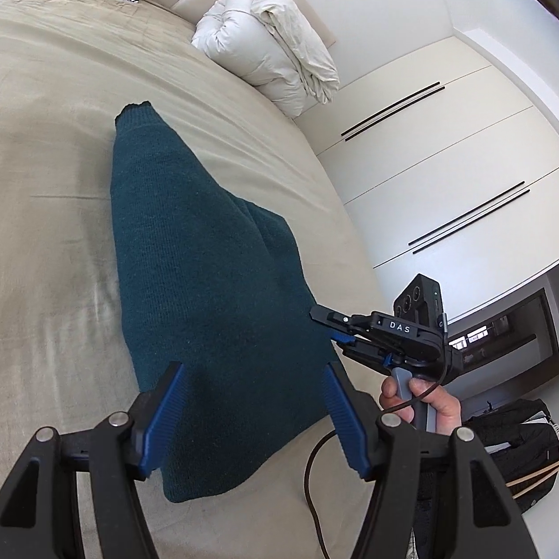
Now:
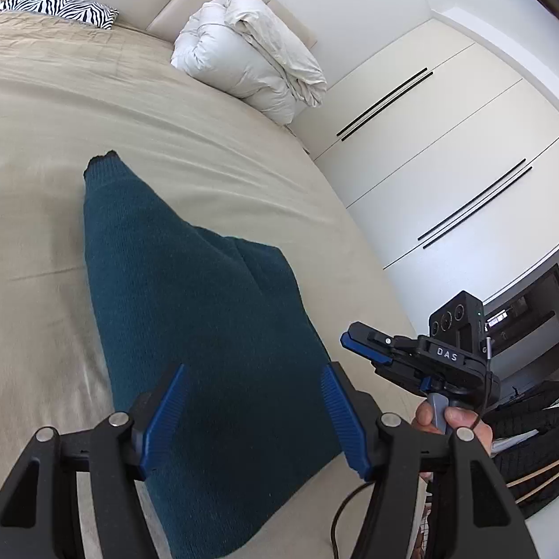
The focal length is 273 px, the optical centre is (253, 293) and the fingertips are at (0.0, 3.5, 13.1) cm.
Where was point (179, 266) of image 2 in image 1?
[202, 203]
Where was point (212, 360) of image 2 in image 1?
[223, 291]
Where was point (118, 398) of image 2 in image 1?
[125, 323]
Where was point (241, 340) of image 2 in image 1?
[251, 281]
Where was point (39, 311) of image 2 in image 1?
[58, 228]
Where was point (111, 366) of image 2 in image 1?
[122, 289]
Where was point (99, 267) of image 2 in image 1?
[127, 194]
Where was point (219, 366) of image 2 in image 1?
[229, 298]
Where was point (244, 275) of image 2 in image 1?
[254, 229]
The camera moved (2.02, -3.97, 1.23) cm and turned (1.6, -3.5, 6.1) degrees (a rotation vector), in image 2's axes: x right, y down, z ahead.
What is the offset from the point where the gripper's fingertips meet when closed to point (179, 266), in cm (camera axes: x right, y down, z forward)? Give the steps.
Match in image 1: (202, 203)
Lens distortion: small
With the camera's turn undone = (202, 203) rotated by (-1.6, 3.5, -6.1) degrees = (211, 217)
Parallax in y = 217 - 266 = -49 px
Pixels from centre = 217 - 293 = -76 px
Depth = (focal length * move down - pixels from centre * move ahead) / parallax = (273 * (-3.97) - (-76) * 1.23) / (-49) = (-1083.81 - (-93.48)) / (-49) = -990.33 / (-49) = 20.2 cm
Right of the camera ≈ -5.7 cm
Down from the camera ≈ -2.0 cm
From the fingertips = (right, down, depth) - fingertips = (-5.7, -2.0, 20.2) - (0.0, 3.5, 13.1) = (-5.7, -5.5, 7.1) cm
Between the fingers? no
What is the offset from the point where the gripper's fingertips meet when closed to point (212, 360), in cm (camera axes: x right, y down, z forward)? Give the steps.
Match in image 1: (223, 291)
Lens distortion: small
With the camera's turn undone = (223, 291) rotated by (-1.6, 3.5, -6.1) degrees = (240, 301)
Parallax in y = 301 - 360 = -59 px
Pixels from centre = 301 - 293 = 8 px
Depth = (focal length * move down - pixels from centre * move ahead) / parallax = (273 * (-3.97) - 8 * 1.23) / (-59) = (-1083.81 - 9.84) / (-59) = -1093.65 / (-59) = 18.5 cm
Right of the camera ≈ -2.9 cm
Down from the camera ≈ 4.7 cm
From the fingertips = (right, down, depth) - fingertips = (-2.9, 4.7, 18.5) - (0.0, 3.5, 13.1) = (-2.9, 1.2, 5.4) cm
Between the fingers? no
